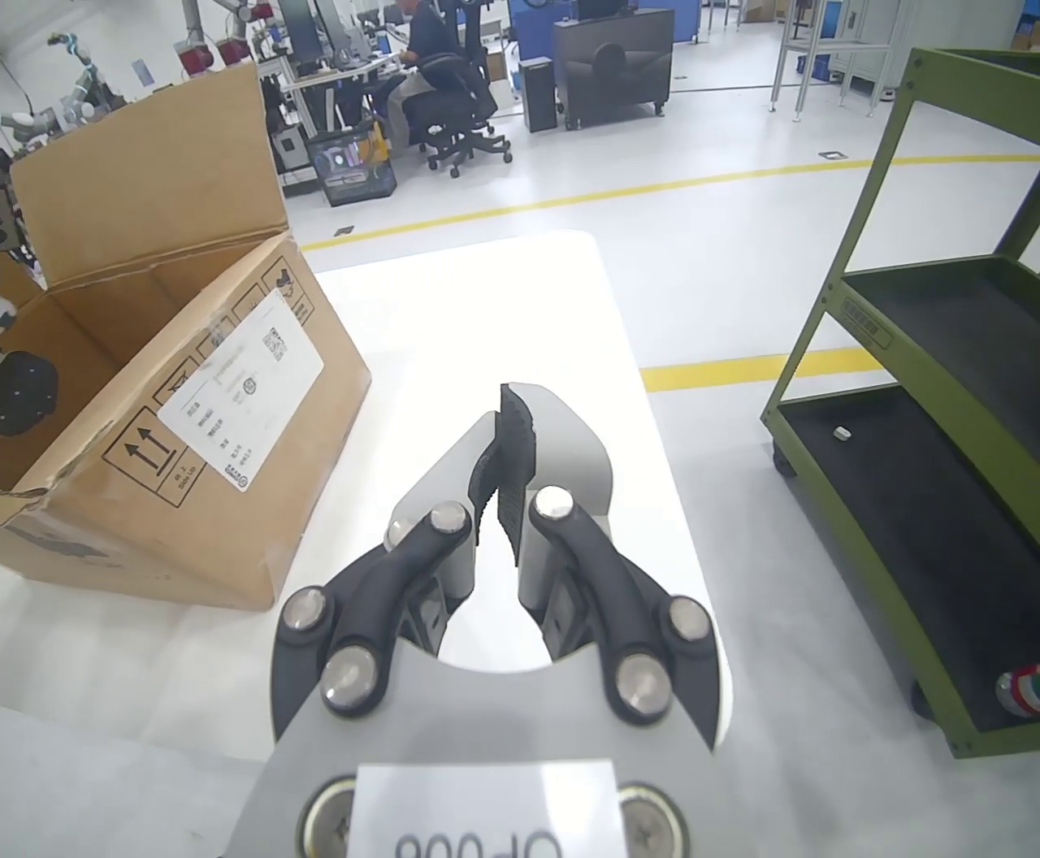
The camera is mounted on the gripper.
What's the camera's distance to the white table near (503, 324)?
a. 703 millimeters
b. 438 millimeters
b.
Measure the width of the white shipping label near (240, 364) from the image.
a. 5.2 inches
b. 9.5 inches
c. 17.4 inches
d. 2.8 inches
d.
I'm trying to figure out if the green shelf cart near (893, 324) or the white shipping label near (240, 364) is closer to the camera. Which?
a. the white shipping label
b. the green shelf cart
a.
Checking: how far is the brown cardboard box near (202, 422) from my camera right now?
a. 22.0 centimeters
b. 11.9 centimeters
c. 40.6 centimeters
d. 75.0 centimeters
a.
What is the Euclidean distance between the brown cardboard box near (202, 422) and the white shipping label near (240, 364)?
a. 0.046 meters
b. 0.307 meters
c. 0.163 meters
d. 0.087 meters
a.
